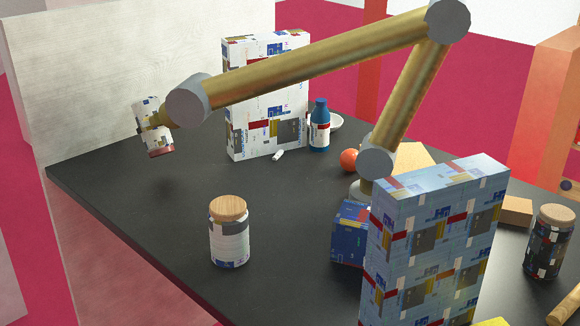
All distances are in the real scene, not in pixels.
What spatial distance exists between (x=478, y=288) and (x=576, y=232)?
0.395 meters

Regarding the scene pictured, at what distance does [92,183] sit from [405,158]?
761 millimetres

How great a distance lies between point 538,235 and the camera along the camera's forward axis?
0.927 m

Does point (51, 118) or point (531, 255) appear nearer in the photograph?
point (531, 255)

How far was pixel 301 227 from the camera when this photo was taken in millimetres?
1092

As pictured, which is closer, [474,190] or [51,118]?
[474,190]

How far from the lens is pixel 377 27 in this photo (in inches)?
36.59

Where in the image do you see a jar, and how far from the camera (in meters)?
[549, 241], 0.914 meters

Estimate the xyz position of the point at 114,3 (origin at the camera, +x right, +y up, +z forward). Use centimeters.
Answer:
(-42.8, 39.0, 127.5)

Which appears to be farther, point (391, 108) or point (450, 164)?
point (391, 108)

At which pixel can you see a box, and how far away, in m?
(270, 111), 1.307 m

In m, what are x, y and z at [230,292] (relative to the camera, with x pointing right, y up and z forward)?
(-0.105, -0.229, 0.924)

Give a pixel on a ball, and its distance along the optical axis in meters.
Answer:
(348, 159), 1.260 meters

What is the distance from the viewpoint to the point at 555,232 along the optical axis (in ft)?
2.958

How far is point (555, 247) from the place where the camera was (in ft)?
3.004

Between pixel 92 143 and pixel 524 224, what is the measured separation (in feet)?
3.485

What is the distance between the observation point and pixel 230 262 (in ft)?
3.163

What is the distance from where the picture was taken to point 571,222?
0.896m

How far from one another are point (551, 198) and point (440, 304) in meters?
0.557

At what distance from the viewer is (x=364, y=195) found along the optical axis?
1.137m
